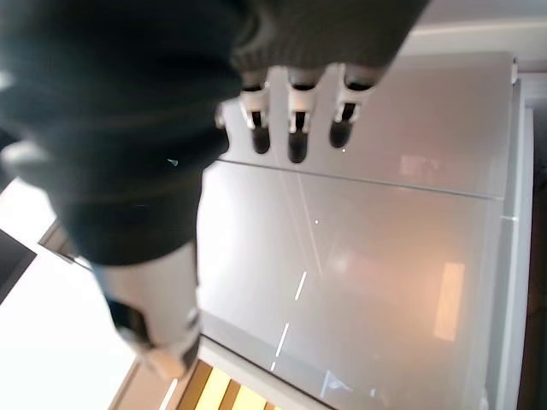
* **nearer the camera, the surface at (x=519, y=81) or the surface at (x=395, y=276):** the surface at (x=395, y=276)
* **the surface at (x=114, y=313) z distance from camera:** 7.7 centimeters
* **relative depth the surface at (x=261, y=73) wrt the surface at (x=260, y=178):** -63.8 centimeters
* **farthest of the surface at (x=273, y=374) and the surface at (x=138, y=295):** the surface at (x=273, y=374)
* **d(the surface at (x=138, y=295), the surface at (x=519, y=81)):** 105.9 centimeters
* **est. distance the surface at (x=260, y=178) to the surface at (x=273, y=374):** 48.2 centimeters
